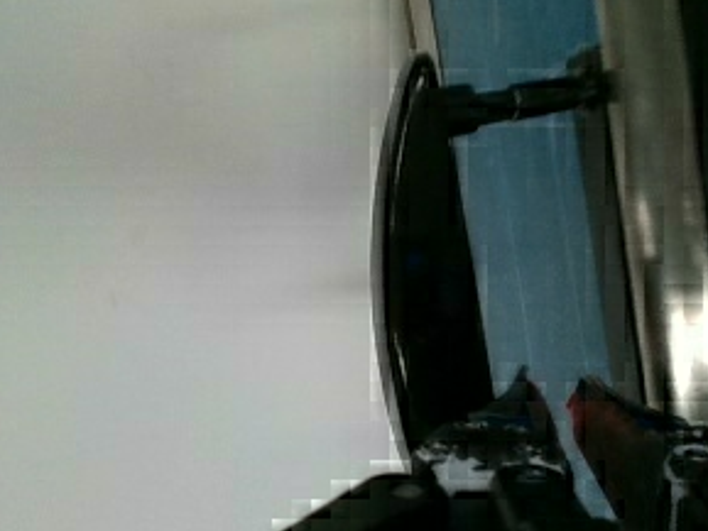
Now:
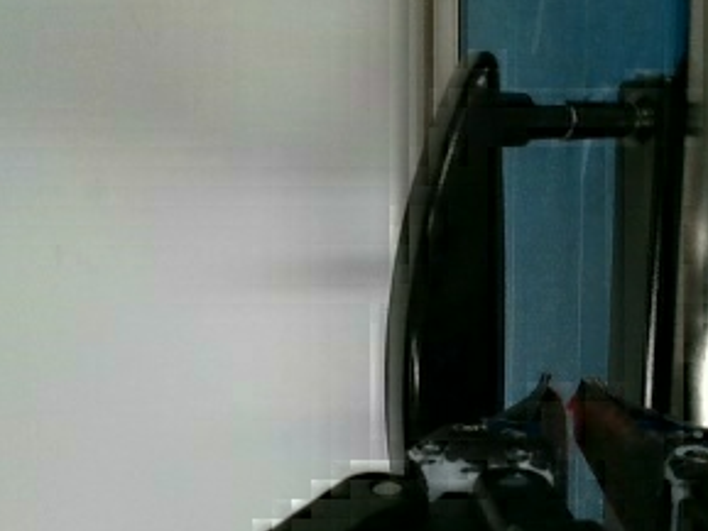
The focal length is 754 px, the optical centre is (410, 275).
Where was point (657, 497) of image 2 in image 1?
on the gripper
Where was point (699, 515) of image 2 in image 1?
on the gripper
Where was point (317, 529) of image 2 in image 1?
on the gripper
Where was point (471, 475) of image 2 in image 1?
on the gripper
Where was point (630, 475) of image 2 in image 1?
on the gripper
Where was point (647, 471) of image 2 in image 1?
on the gripper
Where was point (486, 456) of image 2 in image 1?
on the gripper
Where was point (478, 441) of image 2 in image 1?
on the gripper
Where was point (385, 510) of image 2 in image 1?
on the gripper
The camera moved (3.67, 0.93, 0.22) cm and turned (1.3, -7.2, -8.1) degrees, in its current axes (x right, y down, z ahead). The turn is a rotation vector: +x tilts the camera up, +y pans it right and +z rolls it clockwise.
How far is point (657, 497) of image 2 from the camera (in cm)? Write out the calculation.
Match in image 1: it moves with the camera, so can't triangulate
Depth ≈ 13.6 cm
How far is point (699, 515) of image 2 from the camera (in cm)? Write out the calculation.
Match in image 1: it moves with the camera, so can't triangulate
Depth ≈ 12.2 cm
